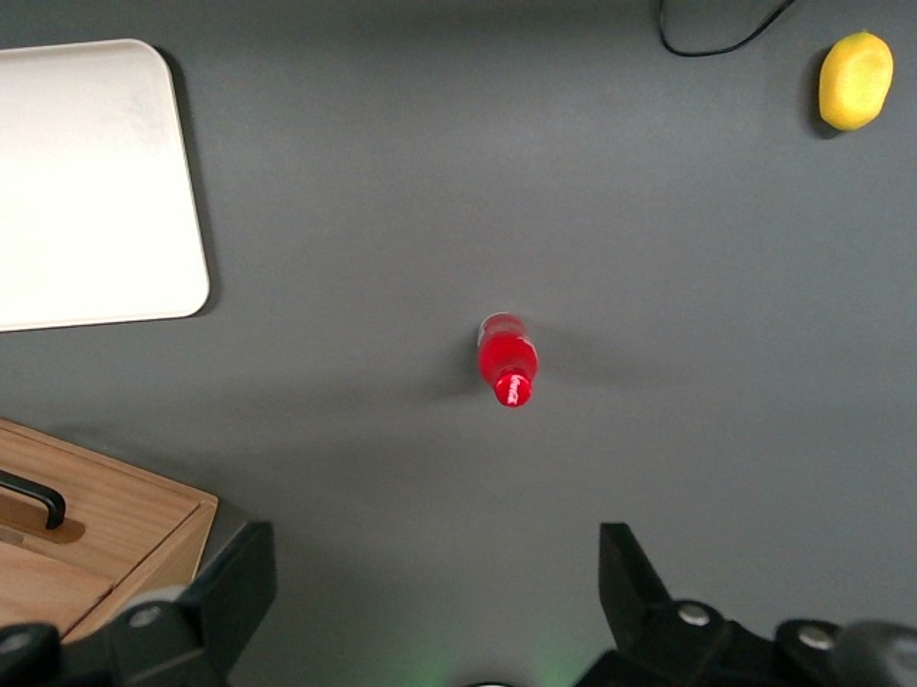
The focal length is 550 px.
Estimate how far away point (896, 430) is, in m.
0.615
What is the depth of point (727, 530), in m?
0.645
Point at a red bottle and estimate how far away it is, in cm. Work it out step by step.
Location: (507, 358)
Opposite edges: (480, 372), (534, 348)
Span in the image = √((534 − 480)² + (372 − 348)²) = 59 px
Physical span ≈ 5.0 cm
Distance = focal length × physical span ÷ span in the image = 550 × 5.0 ÷ 59 = 46.6 cm
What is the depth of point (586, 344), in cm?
59.5
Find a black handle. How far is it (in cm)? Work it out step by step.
Location: (15, 483)
Opposite edges: (12, 474), (62, 519)
Span in the image = √((62 − 12)² + (519 − 474)²) = 67 px
Physical span ≈ 6.0 cm
Distance = focal length × physical span ÷ span in the image = 550 × 6.0 ÷ 67 = 49.3 cm
